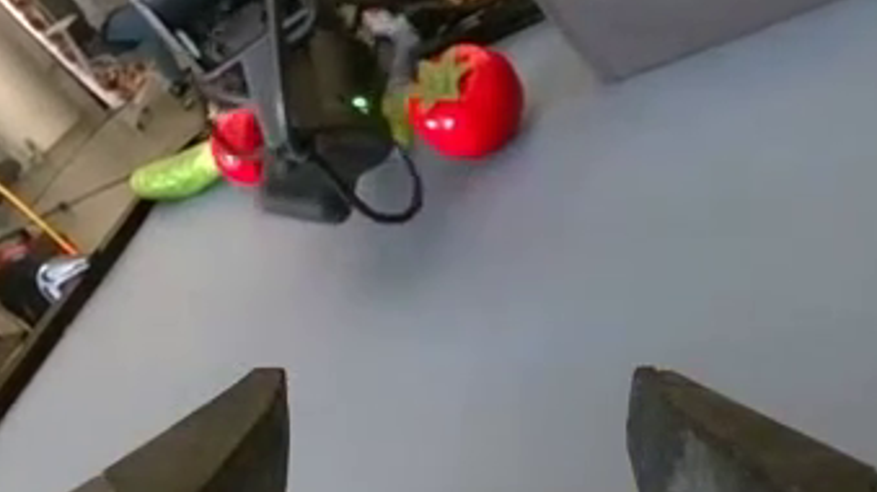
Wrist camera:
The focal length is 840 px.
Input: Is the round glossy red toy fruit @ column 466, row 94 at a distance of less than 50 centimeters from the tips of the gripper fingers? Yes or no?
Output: Yes.
